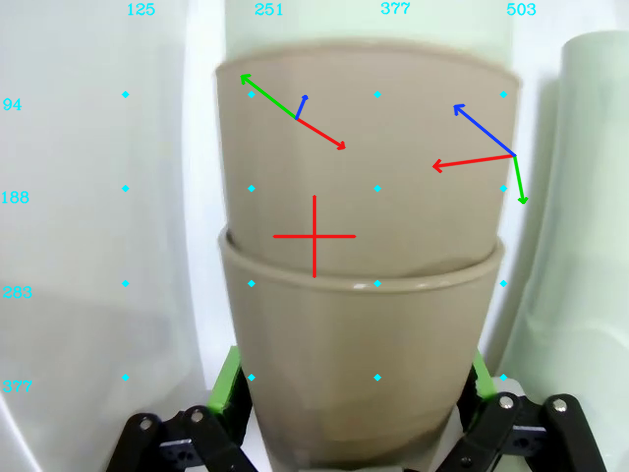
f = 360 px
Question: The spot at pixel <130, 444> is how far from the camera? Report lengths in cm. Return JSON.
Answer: {"answer_cm": 8}

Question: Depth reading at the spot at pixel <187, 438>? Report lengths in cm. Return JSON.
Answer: {"answer_cm": 8}

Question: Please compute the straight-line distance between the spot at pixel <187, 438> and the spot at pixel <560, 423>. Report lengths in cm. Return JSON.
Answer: {"answer_cm": 10}

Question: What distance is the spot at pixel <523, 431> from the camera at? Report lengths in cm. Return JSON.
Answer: {"answer_cm": 8}

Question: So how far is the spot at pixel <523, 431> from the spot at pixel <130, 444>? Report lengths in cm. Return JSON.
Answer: {"answer_cm": 11}

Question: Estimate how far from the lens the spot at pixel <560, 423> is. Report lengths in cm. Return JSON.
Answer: {"answer_cm": 7}

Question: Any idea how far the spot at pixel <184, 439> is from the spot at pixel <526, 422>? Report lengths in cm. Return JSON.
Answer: {"answer_cm": 10}

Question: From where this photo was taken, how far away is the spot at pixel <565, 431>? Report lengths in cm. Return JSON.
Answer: {"answer_cm": 7}

